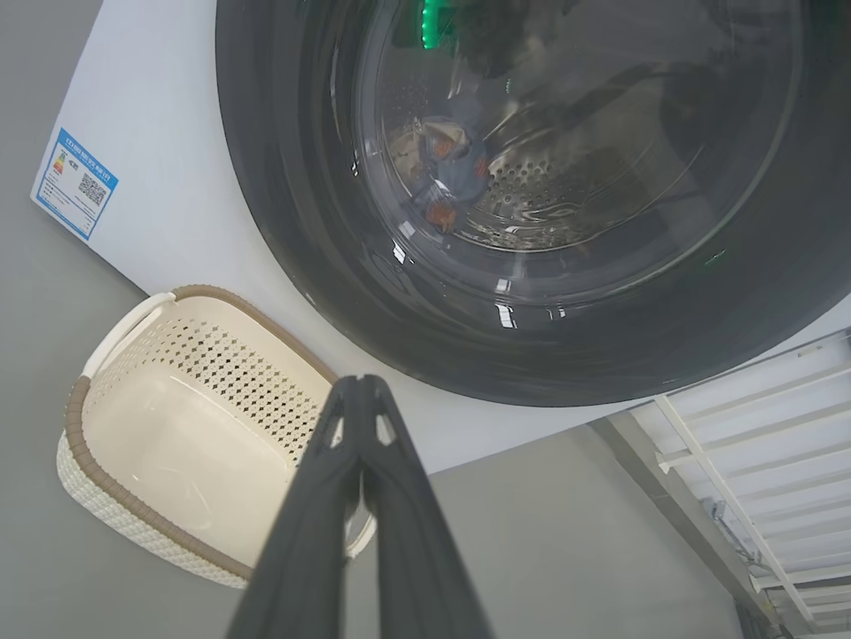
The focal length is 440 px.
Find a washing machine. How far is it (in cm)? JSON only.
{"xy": [713, 171], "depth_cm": 29.5}
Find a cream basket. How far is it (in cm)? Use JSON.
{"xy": [200, 389], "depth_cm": 52.3}
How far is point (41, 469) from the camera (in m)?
0.368
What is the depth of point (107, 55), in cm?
35.1
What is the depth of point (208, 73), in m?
0.338
